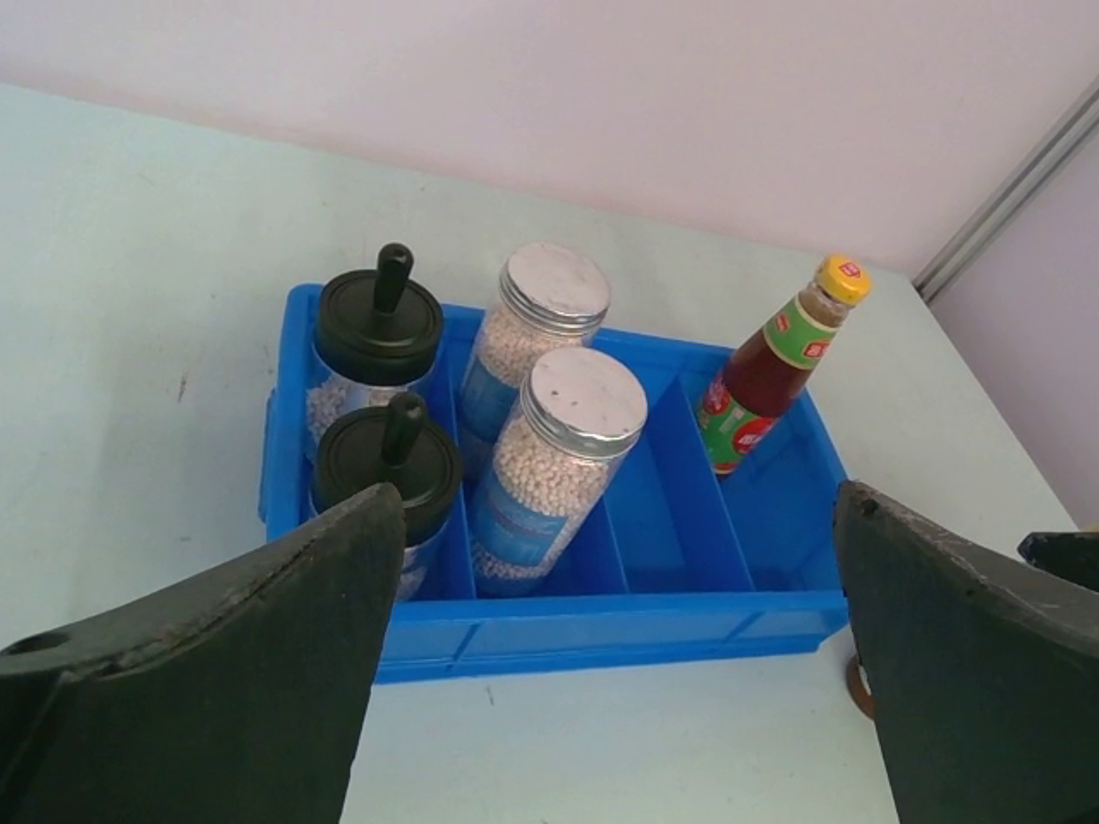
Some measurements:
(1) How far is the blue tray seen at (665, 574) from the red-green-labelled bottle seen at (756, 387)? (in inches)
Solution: Roughly 5.3 in.
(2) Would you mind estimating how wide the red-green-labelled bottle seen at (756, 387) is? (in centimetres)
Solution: Approximately 4.5 cm.
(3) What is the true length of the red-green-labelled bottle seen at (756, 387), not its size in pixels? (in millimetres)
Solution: I'd put the red-green-labelled bottle seen at (756, 387) at 158 mm.
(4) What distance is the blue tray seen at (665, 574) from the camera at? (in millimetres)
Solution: Depth: 479 mm.
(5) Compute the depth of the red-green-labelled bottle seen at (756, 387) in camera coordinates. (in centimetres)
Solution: 47.5 cm from the camera.
